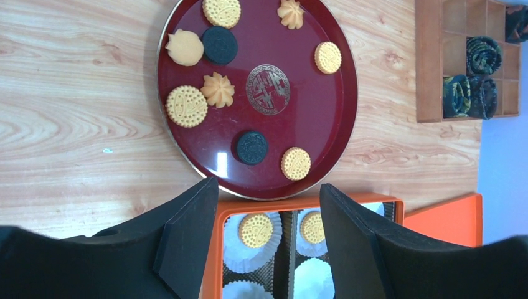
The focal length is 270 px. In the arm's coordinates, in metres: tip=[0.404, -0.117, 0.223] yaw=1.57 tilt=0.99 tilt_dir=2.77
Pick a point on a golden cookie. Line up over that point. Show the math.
Golden cookie: at (185, 105)
Where the gripper would land: (187, 168)
Gap right in the picture ≈ -0.008 m
Gap up in the picture ≈ 0.075 m
Picture right, in the arm's axes = (cos(yaw), sin(yaw)) = (cos(1.57), sin(1.57)) = (0.001, 1.000)
Picture up, in the arm's axes = (-sin(yaw), cos(yaw)) = (-1.000, 0.001)
Move = gap right × picture right + gap up × picture up = -0.008 × (0.001, 1.000) + 0.075 × (-1.000, 0.001) = (-0.075, -0.008) m
Target = tip + move = (0.404, -0.117) + (-0.075, -0.008) = (0.329, -0.125) m
Length of the move = √((-0.075)² + (-0.008)²) = 0.075 m
Lined up to begin with (within 0.02 m)? 0.075 ≥ 0.02, so no
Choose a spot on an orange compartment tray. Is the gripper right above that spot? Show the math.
Orange compartment tray: at (230, 208)
Where the gripper would land: (187, 168)
Gap right in the picture ≈ 0.040 m
Gap up in the picture ≈ -0.044 m
Picture right, in the arm's axes = (cos(yaw), sin(yaw)) = (cos(1.57), sin(1.57)) = (0.001, 1.000)
Picture up, in the arm's axes = (-sin(yaw), cos(yaw)) = (-1.000, 0.001)
Move = gap right × picture right + gap up × picture up = 0.040 × (0.001, 1.000) + (-0.044) × (-1.000, 0.001) = (0.044, 0.040) m
Target = tip + move = (0.404, -0.117) + (0.044, 0.040) = (0.448, -0.077) m
Length of the move = √(0.044² + 0.040²) = 0.059 m
Lined up (within 0.02 m)? 0.059 ≥ 0.02, so no
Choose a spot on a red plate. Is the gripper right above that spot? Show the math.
Red plate: at (307, 121)
Where the gripper would land: (187, 168)
Gap right in the picture ≈ 0.176 m
Gap up in the picture ≈ 0.071 m
Picture right, in the arm's axes = (cos(yaw), sin(yaw)) = (cos(1.57), sin(1.57)) = (0.001, 1.000)
Picture up, in the arm's axes = (-sin(yaw), cos(yaw)) = (-1.000, 0.001)
Move = gap right × picture right + gap up × picture up = 0.176 × (0.001, 1.000) + 0.071 × (-1.000, 0.001) = (-0.071, 0.176) m
Target = tip + move = (0.404, -0.117) + (-0.071, 0.176) = (0.333, 0.059) m
Length of the move = √((-0.071)² + 0.176²) = 0.190 m
Lined up (within 0.02 m)? 0.190 ≥ 0.02, so no
